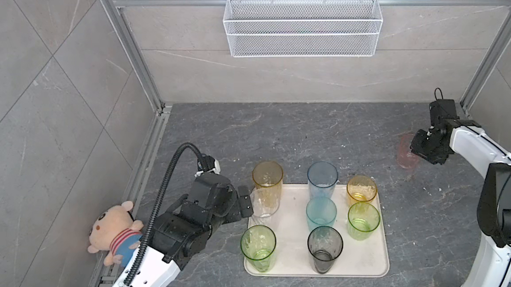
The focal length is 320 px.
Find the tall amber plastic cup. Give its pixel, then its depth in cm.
(267, 186), 85.2 cm
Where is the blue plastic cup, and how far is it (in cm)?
(323, 175), 90.5 cm
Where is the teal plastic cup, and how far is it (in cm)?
(320, 211), 91.7 cm
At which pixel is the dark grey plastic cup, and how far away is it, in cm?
(325, 244), 71.9 cm
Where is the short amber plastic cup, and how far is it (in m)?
(360, 189), 0.971 m
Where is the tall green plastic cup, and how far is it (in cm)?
(258, 248), 85.1 cm
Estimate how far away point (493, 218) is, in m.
0.54
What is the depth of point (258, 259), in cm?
72.0
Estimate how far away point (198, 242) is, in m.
0.52
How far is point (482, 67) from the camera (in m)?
1.13
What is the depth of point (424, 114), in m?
1.21
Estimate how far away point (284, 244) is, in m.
0.89
